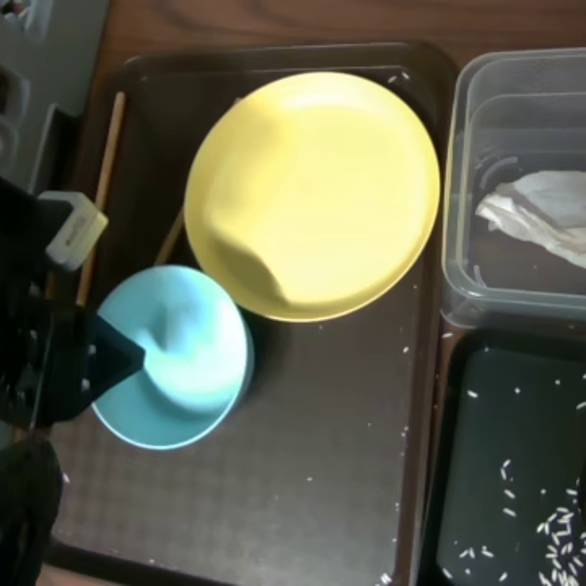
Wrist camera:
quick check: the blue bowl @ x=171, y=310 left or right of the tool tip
left
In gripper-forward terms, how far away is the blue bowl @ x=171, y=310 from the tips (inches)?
11.0 inches
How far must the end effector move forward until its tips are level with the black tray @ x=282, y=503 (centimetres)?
19.2 centimetres
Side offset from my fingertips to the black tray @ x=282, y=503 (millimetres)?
left 22 millimetres
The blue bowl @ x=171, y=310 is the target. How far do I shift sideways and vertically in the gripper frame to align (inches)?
left 4.2 inches; down 4.1 inches
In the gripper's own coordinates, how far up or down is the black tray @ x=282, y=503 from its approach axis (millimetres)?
down 207 millimetres
